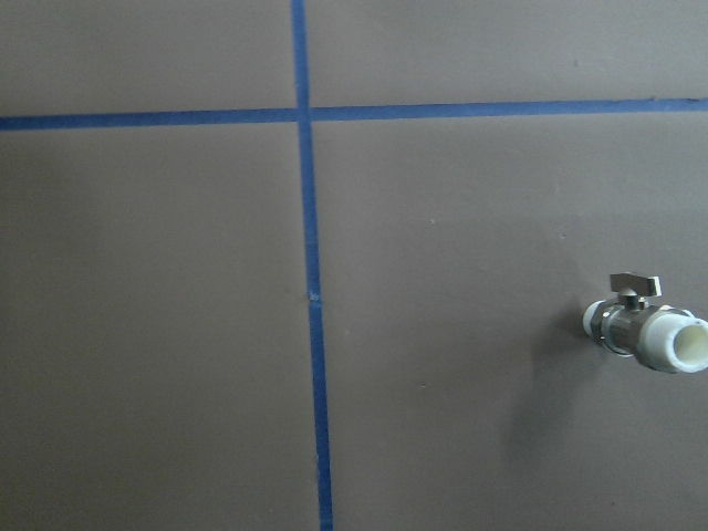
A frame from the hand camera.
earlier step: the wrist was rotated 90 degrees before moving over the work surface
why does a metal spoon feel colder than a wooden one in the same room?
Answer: metal conducts heat away from your hand faster than wood does.
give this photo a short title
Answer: lone fitting on a marked surface
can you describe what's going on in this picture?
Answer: a plain grey surface is crossed by two blue lines that meet near the top. on the right there's a metal fitting with white ends and a small handle, casting a soft shadow. the rest of the surface is mostly empty.
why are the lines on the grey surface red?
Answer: they're actually blue
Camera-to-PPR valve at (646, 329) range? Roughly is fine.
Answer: about 0.33 m
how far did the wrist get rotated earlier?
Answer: 90 degrees
